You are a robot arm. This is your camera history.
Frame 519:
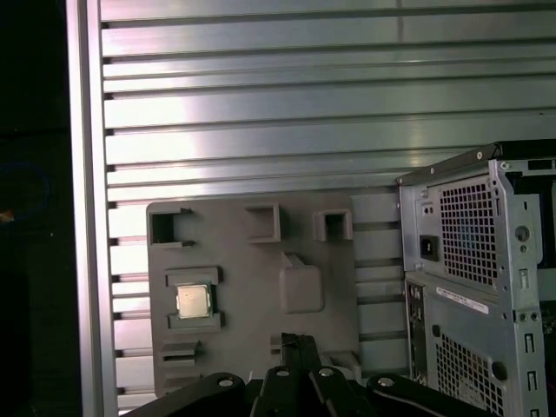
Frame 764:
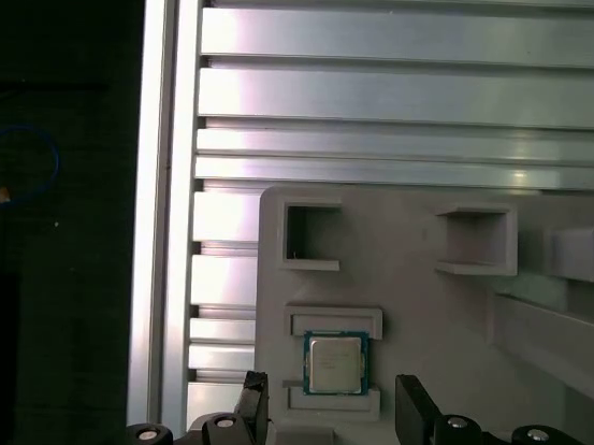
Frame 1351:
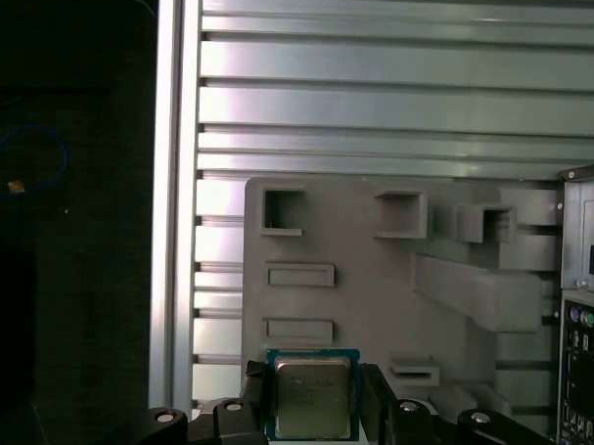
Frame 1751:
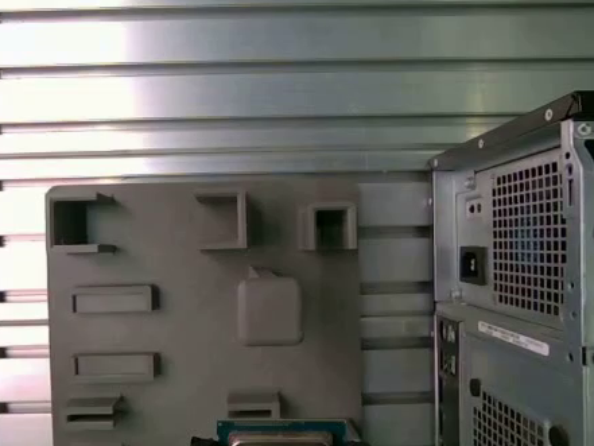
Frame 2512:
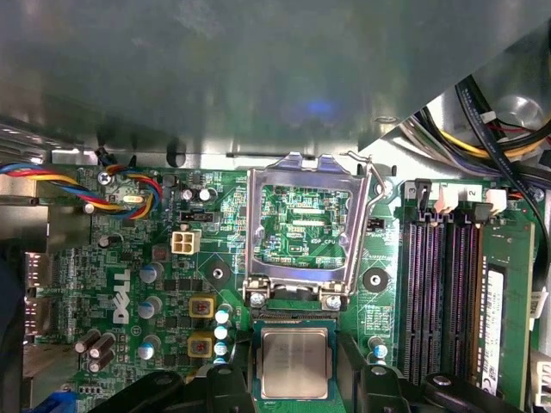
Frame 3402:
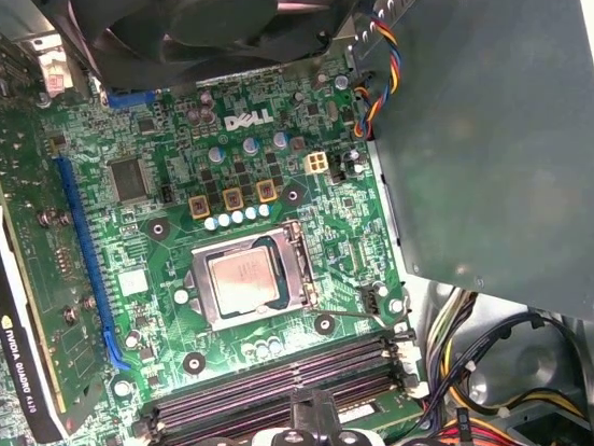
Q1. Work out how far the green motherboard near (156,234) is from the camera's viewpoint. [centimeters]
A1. 22.6 centimeters

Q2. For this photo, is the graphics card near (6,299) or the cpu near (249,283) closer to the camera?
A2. the graphics card

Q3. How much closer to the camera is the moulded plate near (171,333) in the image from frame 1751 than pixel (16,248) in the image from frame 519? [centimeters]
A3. 85.5 centimeters

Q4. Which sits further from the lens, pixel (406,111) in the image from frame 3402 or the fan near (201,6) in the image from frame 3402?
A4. pixel (406,111) in the image from frame 3402

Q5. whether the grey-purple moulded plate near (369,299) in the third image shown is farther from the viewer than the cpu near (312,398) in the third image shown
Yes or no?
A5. yes

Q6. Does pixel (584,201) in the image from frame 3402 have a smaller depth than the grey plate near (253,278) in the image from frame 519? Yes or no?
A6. yes

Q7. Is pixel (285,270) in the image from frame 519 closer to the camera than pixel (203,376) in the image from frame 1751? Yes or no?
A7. yes

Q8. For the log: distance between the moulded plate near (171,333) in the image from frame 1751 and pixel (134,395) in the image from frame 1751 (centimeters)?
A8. 5.1 centimeters

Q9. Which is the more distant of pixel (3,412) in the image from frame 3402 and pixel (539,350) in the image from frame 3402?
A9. pixel (539,350) in the image from frame 3402

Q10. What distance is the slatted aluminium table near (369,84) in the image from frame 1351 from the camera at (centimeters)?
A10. 33.8 centimeters

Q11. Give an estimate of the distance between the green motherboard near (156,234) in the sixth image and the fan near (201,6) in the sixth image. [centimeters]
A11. 13.2 centimeters

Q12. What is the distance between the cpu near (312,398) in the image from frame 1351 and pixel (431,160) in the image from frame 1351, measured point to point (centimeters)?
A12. 25.0 centimeters

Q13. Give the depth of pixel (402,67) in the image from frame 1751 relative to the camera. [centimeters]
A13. 39.4 centimeters

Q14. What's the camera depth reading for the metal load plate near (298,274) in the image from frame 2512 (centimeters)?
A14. 15.9 centimeters

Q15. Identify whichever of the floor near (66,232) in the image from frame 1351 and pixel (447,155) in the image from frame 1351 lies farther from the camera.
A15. the floor near (66,232) in the image from frame 1351

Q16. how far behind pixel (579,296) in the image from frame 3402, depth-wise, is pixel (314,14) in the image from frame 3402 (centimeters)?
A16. 2.9 centimeters

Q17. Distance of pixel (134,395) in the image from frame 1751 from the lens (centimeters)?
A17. 35.9 centimeters

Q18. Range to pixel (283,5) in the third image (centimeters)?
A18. 33.6 centimeters

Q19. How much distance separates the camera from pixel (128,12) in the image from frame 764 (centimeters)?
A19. 116.2 centimeters

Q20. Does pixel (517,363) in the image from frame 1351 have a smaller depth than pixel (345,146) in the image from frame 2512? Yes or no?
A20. no

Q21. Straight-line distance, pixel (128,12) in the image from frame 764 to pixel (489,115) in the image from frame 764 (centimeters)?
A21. 118.2 centimeters

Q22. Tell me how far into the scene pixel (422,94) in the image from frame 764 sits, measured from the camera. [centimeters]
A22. 26.9 centimeters

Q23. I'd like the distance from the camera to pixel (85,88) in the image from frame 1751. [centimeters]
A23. 37.4 centimeters

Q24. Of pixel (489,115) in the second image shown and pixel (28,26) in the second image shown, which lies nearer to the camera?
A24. pixel (489,115) in the second image shown

